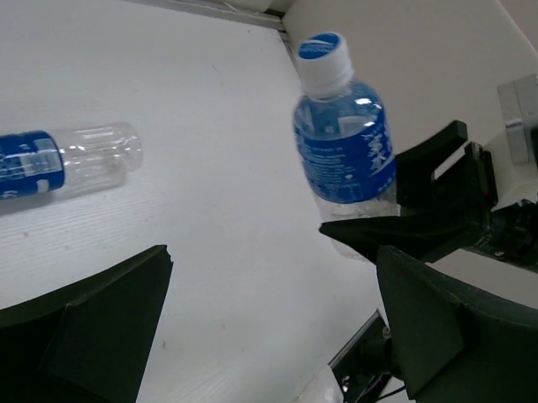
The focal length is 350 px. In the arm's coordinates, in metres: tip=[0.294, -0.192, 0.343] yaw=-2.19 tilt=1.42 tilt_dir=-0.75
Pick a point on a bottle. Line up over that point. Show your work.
Bottle: at (342, 138)
Where the gripper would land: (81, 336)
Error right in the picture ≈ 0.054 m
Error up in the picture ≈ 0.090 m
Picture right, in the arm's axes = (cos(yaw), sin(yaw)) = (cos(-2.19), sin(-2.19)) = (-0.580, -0.814)
Picture up, in the arm's axes = (-sin(yaw), cos(yaw)) = (0.814, -0.580)
Move = error right × picture right + error up × picture up = 0.054 × (-0.580, -0.814) + 0.090 × (0.814, -0.580) = (0.042, -0.096) m
Target = tip + move = (0.294, -0.192) + (0.042, -0.096) = (0.336, -0.288) m
Distance to move = √(0.042² + (-0.096)²) = 0.105 m
Lined up already (within 0.02 m)? 0.105 ≥ 0.02, so no
